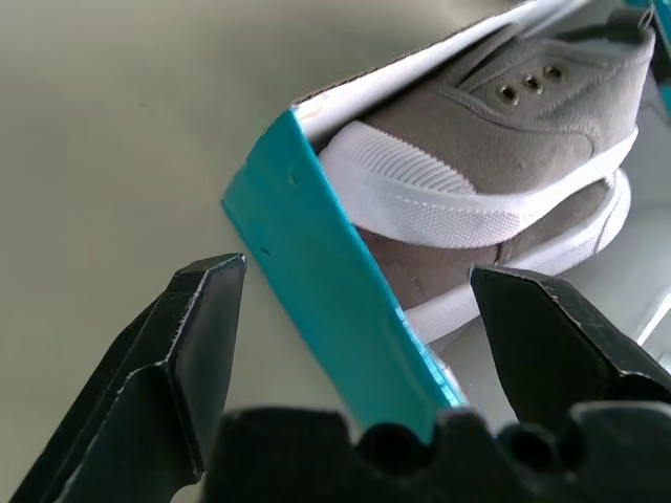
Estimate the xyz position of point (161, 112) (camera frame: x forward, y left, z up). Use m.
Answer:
(0.144, 0.060, 0.049)

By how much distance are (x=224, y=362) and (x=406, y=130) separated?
0.274 ft

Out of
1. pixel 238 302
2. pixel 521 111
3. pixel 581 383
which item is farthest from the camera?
pixel 521 111

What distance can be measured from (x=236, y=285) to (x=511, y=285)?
0.058 metres

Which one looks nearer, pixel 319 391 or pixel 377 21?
pixel 319 391

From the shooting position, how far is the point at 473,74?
0.441 ft

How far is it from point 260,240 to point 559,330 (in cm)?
9.4

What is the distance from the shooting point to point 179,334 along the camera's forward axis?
0.207 feet

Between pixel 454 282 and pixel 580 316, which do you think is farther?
pixel 454 282

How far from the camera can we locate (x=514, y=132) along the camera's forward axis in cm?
12.5

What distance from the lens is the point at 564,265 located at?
16.4cm

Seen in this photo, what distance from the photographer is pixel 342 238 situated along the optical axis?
0.331 feet

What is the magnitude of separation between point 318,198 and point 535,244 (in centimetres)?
9.3

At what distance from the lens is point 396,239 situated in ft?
0.407

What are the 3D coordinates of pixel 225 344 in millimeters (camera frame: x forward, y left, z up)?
(84, 21, -19)

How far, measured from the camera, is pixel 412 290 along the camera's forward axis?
0.135 m

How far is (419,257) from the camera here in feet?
0.432

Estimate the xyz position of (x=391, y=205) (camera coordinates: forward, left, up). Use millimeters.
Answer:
(117, -17, 13)

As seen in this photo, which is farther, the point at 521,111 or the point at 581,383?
the point at 521,111

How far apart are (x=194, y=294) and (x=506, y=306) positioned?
2.42 inches

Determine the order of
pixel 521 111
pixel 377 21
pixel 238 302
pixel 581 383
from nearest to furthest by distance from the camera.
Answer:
pixel 581 383 < pixel 238 302 < pixel 521 111 < pixel 377 21

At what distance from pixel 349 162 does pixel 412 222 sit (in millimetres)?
25

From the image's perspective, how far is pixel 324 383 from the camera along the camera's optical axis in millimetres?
144
